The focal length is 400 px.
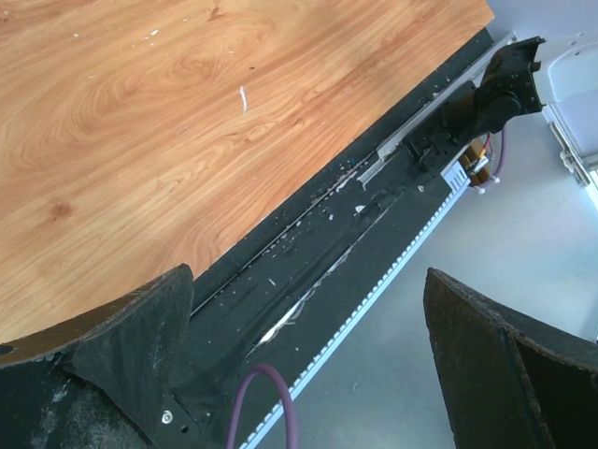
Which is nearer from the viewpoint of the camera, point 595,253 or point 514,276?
point 514,276

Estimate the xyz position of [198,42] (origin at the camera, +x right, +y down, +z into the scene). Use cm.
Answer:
(-10.5, -18.9, 42.4)

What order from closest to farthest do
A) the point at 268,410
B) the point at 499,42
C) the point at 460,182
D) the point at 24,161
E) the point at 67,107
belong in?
the point at 24,161, the point at 67,107, the point at 268,410, the point at 460,182, the point at 499,42

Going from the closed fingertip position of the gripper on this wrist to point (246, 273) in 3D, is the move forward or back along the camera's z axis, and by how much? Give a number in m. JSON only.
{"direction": "forward", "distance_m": 0.252}

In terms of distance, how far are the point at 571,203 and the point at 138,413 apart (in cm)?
83.4

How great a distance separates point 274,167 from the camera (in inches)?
17.27

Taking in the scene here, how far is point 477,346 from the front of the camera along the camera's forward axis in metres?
0.10

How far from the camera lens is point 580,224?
28.71 inches

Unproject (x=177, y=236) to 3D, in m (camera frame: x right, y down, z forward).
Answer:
(-0.112, 0.011, 0.375)

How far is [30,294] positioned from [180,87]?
0.23 metres

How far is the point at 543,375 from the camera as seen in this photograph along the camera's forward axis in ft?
0.23

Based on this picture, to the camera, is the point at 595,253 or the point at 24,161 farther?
the point at 595,253

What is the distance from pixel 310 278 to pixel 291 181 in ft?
0.35

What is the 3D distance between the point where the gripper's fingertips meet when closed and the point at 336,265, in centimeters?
30.4

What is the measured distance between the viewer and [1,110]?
32.7 cm

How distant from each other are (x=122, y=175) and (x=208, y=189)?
0.08 meters

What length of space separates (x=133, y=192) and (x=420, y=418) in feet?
1.31

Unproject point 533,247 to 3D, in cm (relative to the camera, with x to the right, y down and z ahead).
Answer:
(38.0, 3.7, 64.1)

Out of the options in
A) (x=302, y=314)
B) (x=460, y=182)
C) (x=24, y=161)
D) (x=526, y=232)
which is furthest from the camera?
(x=526, y=232)

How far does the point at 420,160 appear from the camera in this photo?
0.54 metres

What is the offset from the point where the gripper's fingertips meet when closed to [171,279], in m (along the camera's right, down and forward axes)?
(-0.043, -0.002, -0.021)

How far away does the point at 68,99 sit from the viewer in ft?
1.16

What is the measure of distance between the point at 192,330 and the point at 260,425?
0.11 metres

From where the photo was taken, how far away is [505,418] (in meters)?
0.09

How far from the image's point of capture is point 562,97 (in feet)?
1.48

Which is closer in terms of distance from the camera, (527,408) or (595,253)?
(527,408)

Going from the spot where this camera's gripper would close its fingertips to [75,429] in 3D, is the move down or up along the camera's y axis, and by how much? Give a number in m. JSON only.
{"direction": "down", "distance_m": 0.019}
